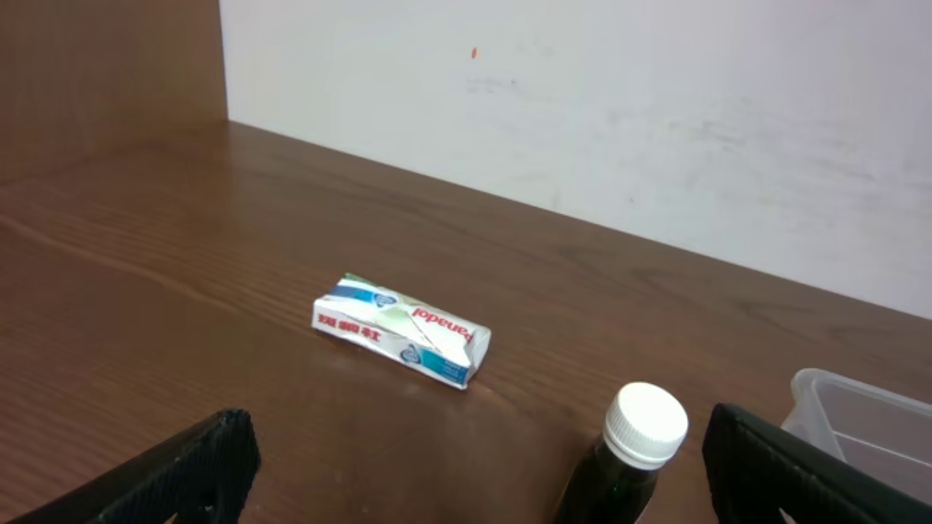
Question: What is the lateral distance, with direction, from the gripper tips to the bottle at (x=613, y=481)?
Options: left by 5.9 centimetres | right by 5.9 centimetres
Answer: right by 5.9 centimetres

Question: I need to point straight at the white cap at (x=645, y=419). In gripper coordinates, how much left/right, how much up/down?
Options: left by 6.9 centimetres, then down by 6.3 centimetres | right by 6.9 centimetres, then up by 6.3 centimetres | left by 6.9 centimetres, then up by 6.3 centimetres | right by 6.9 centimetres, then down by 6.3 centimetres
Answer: right by 6.9 centimetres, then down by 6.3 centimetres

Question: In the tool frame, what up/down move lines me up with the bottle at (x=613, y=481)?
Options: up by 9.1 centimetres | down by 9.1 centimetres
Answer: down by 9.1 centimetres

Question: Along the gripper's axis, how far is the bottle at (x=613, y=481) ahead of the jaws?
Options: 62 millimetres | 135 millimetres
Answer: 62 millimetres

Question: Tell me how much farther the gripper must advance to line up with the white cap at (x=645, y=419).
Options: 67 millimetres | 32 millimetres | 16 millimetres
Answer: 67 millimetres

